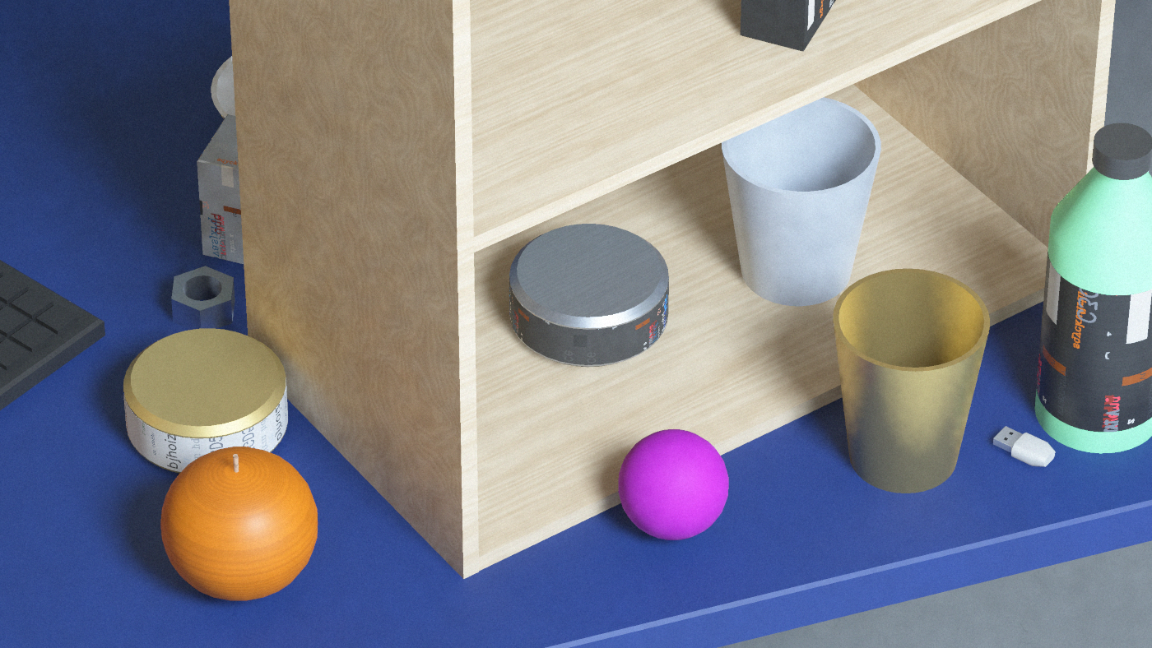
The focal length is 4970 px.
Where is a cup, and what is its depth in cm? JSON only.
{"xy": [908, 374], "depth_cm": 250.7}
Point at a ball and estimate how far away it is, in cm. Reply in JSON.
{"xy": [673, 484], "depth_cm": 251.2}
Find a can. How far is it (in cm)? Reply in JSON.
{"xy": [204, 396], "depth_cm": 258.0}
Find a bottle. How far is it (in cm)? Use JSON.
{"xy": [1100, 302], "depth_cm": 253.3}
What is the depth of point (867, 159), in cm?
265.4
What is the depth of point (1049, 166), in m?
2.678
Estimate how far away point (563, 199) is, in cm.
241.0
